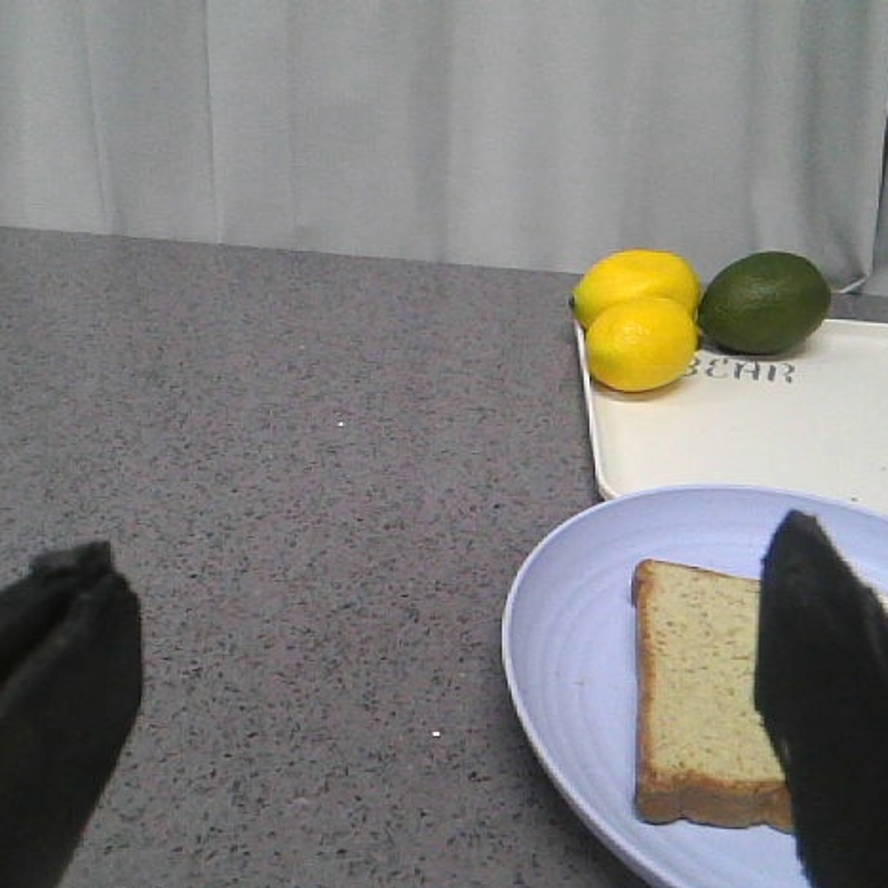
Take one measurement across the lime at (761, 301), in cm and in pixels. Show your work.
Actual span ≈ 6.6 cm
Opposite edges: (740, 259), (785, 349)
Span in the image = √((785 − 740)² + (349 − 259)²) = 101 px
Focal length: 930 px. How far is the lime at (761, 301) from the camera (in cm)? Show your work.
Depth = focal length × actual span ÷ span in the image = 930 × 6.6 ÷ 101 = 60.8 cm
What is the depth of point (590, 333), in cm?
56.9
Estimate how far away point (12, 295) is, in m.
0.642
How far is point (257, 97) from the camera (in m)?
0.700
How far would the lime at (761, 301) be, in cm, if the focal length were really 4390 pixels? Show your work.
Depth = focal length × actual span ÷ span in the image = 4390 × 6.6 ÷ 101 = 286.9 cm
